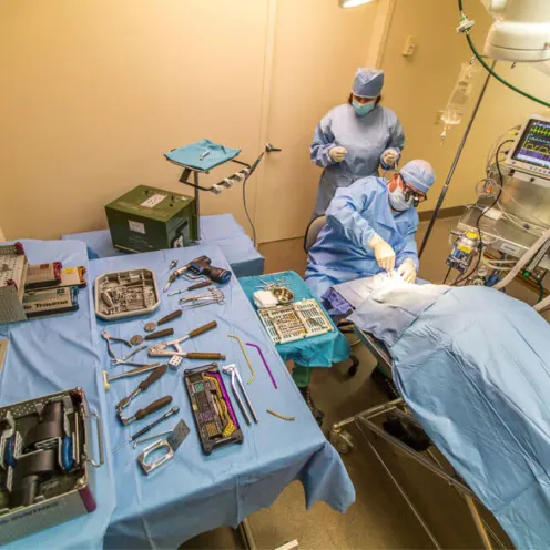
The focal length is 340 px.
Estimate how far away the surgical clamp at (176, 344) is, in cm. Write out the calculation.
Opposite edges: (147, 350), (224, 358)
True size ≈ 27.0 cm
Size in pixels = √((224 − 147)² + (358 − 350)²) = 77 px
Depth = focal length × true size ÷ size in pixels = 340 × 27.0 ÷ 77 = 119.2 cm
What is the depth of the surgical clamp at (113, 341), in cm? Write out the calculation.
Opposite edges: (101, 335), (116, 357)
True size ≈ 9.9 cm
Size in pixels = √((116 − 101)² + (357 − 335)²) = 27 px
Depth = focal length × true size ÷ size in pixels = 340 × 9.9 ÷ 27 = 124.7 cm
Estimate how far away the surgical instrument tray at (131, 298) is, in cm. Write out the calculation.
Opposite edges: (93, 295), (159, 295)
True size ≈ 27.1 cm
Size in pixels = 159 − 93 = 66 px
Depth = focal length × true size ÷ size in pixels = 340 × 27.1 ÷ 66 = 139.6 cm
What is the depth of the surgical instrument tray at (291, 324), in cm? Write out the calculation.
Opposite edges: (264, 328), (327, 315)
True size ≈ 27.4 cm
Size in pixels = √((327 − 264)² + (328 − 315)²) = 64 px
Depth = focal length × true size ÷ size in pixels = 340 × 27.4 ÷ 64 = 145.6 cm
